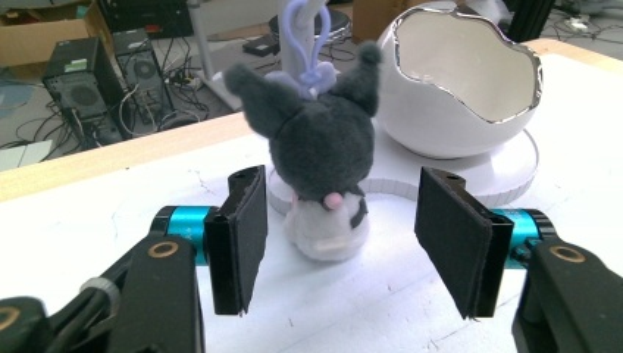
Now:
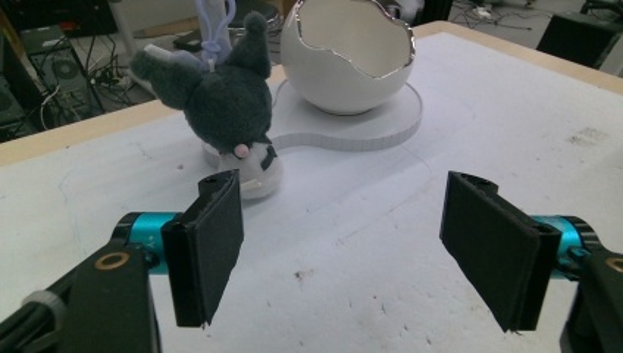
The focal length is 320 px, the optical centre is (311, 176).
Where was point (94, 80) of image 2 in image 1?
[169, 79]
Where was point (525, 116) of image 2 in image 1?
out of view
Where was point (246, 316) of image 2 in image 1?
out of view
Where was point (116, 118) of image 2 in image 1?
[180, 136]
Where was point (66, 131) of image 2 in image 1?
[130, 147]
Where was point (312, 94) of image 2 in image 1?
[402, 133]
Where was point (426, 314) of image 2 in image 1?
out of view
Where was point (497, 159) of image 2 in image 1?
out of view
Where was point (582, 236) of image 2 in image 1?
on the gripper
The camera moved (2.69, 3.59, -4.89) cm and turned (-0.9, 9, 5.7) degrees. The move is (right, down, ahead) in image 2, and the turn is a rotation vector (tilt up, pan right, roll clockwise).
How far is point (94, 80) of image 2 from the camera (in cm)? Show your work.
In image 1: (169, 79)
Lens distortion: small
With the camera's turn undone = (169, 79) rotated by (0.9, -9, -5.7) degrees = (92, 83)
Parallax in y = 83 - 80 = 3 px, too small to triangulate
Depth ≈ 163.4 cm
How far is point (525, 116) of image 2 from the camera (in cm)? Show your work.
In image 1: out of view, so can't triangulate
Depth ≈ 36.8 cm
